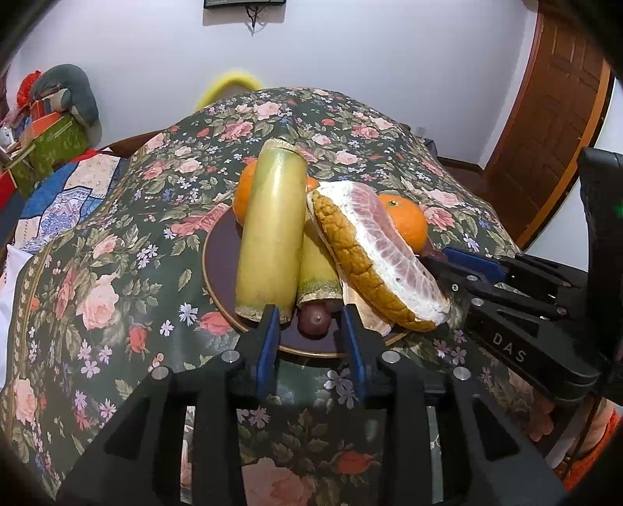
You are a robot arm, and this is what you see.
Say which is nearer to the lens: the spot at (316, 116) or the spot at (187, 160). Answer in JSON.
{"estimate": "spot at (187, 160)"}
Next, the distance between the spot at (353, 81) and the spot at (316, 116). (in millimeters) Answer in JSON.
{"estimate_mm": 1008}
At what distance from the camera does the spot at (285, 438) appear in millimeters? Answer in JSON.
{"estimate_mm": 104}
Give me the depth of the spot at (166, 262). (in millimeters) Answer in JSON.
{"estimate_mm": 165}
